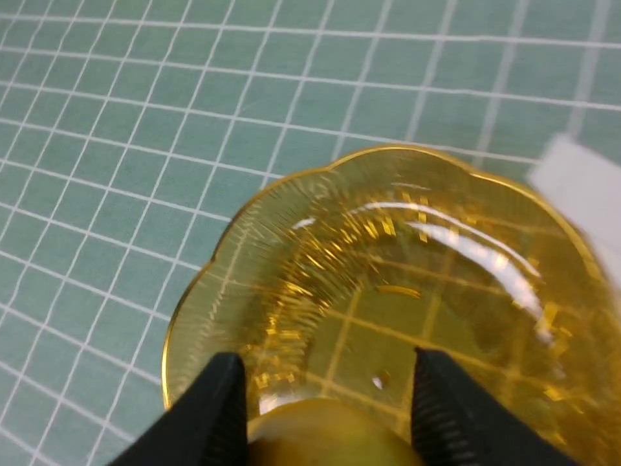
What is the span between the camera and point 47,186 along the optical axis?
453 mm

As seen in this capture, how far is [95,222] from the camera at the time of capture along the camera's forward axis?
1.387ft

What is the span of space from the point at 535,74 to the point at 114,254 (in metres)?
0.30

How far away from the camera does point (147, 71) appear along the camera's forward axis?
0.47 metres

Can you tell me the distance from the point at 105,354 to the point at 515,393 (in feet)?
0.81

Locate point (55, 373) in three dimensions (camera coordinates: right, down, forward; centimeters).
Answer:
(-16.7, 9.2, 38.2)

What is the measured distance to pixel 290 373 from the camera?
33.0 cm

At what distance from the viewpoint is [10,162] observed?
47.8 cm

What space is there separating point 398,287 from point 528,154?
10.6 cm

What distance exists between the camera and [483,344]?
30.3 cm

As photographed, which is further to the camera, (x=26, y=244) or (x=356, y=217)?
(x=26, y=244)

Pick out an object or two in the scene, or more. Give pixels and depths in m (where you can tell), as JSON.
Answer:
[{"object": "banana", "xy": [323, 434]}, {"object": "bag strap", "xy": [614, 213], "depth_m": 0.302}, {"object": "container", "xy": [284, 259], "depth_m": 0.348}]

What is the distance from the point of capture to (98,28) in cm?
50.8

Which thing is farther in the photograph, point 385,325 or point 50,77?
point 50,77

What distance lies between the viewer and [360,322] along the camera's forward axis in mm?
329

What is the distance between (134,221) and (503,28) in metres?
0.28

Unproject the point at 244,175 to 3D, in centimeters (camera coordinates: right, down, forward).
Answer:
(-4.4, -3.9, 39.6)

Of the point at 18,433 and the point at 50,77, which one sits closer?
the point at 18,433
